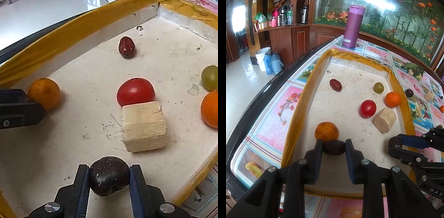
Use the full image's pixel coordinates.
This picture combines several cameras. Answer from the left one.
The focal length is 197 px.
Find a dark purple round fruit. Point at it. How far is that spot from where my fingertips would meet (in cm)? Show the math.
Where the fingertips would meet: pixel (108, 173), depth ≈ 12.9 cm
Dark purple round fruit: pixel (109, 178), depth ≈ 11.3 cm
Ahead = object depth − fingertip depth = 11.3 − 12.9 = -1.6 cm
Right of the fingertips ≈ 0.0 cm
Down from the fingertips ≈ -0.2 cm
Distance = √(ahead² + right² + down²) = √((-1.6)² + 0.0² + (-0.2)²) = 1.6 cm
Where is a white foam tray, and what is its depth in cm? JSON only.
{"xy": [77, 21], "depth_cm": 19.6}
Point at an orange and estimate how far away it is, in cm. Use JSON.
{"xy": [45, 93], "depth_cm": 16.7}
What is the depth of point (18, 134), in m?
0.174
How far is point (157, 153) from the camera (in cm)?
15.0
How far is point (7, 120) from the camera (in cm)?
12.1
